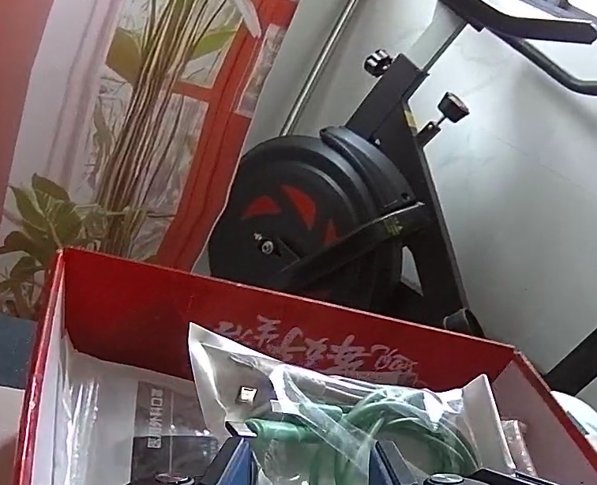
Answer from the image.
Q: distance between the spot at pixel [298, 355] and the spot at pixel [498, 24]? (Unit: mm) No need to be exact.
The Euclidean distance from the spot at pixel [298, 355] to the spot at pixel [498, 24] measures 565 mm.
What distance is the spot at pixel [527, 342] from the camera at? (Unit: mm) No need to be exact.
The estimated depth of the spot at pixel [527, 342] from the camera is 1118 mm.
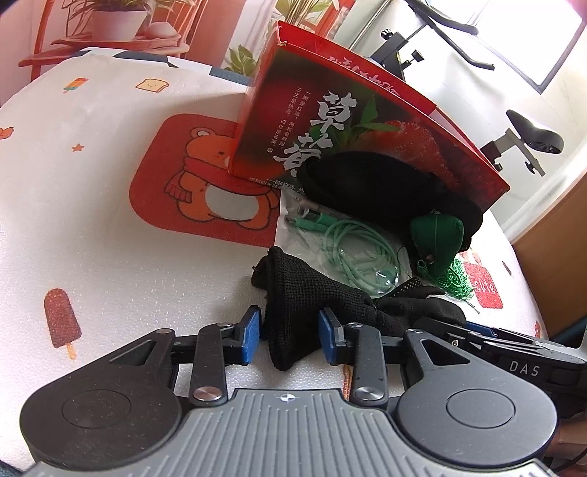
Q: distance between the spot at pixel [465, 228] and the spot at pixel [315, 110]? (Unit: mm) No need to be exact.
The Euclidean distance from the spot at pixel [465, 228] to the spot at pixel [315, 110] measures 201 mm.
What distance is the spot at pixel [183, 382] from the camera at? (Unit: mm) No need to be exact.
The estimated depth of the spot at pixel [183, 382] from the camera is 121 mm.
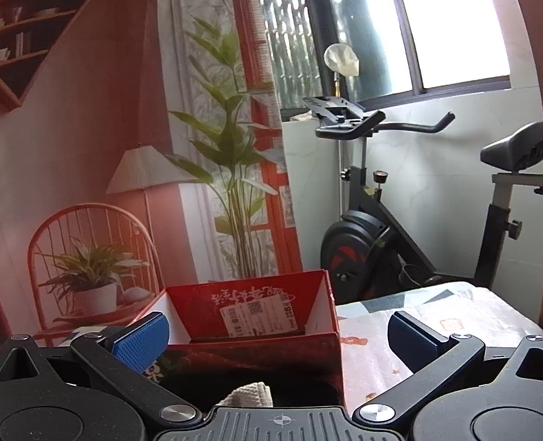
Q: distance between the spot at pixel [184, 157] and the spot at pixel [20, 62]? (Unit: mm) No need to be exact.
The Euclidean distance from the spot at pixel [184, 157] to the spot at pixel [20, 62] measures 668 mm.
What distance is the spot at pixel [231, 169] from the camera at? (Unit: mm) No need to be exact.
The estimated depth of the spot at pixel [231, 169] from the camera is 1136 mm.
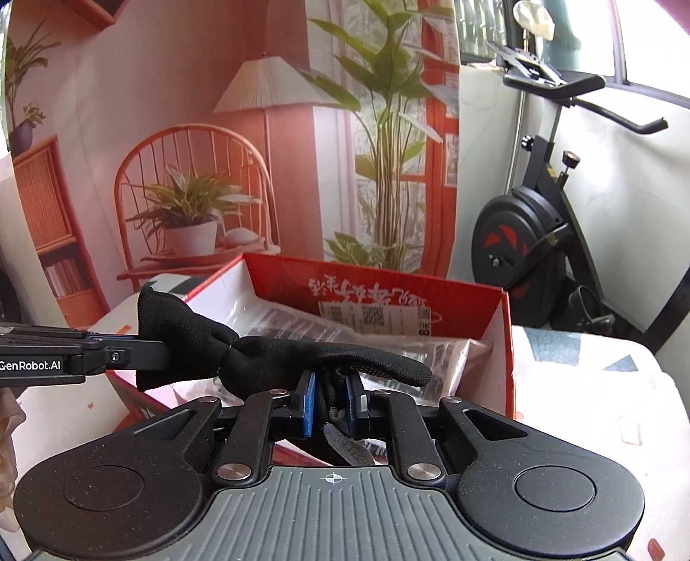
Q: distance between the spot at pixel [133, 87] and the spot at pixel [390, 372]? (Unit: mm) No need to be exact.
The Euclidean distance from the spot at pixel [133, 87] to the spot at pixel [390, 372] measures 852 mm.
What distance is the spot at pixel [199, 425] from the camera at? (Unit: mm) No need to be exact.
The estimated depth of the spot at pixel [199, 425] from the camera is 74 mm.
